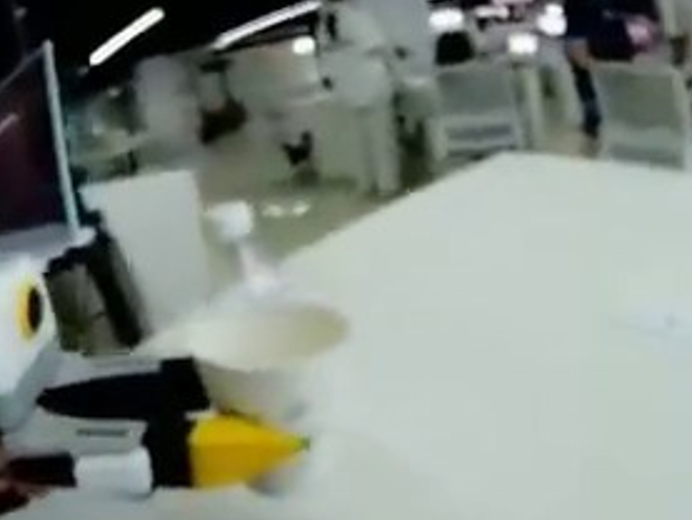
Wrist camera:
Where along the depth axis is the surface at (x=403, y=168), counting from the camera in m? Digits only.
3.747
How much distance separates the camera from the surface at (x=473, y=413) in m? Digits only.
0.365
What is the distance between the surface at (x=176, y=53) and the surface at (x=648, y=411), measured point to point in m? Digits only.
5.528
How far do you reckon the surface at (x=398, y=11) is from the surface at (x=403, y=168) in m? Digits only.
2.024
Identify whichever of the surface at (x=398, y=11) and the surface at (x=648, y=411) lies farther from the camera.
surface at (x=398, y=11)
From the camera, how far is the surface at (x=176, y=53) in m? Digits only.
4.986
What distance is the surface at (x=28, y=316) from the camera at in m? Digits only.
0.204
What distance separates the surface at (x=91, y=441) from the camera in m? Digits only.
0.194
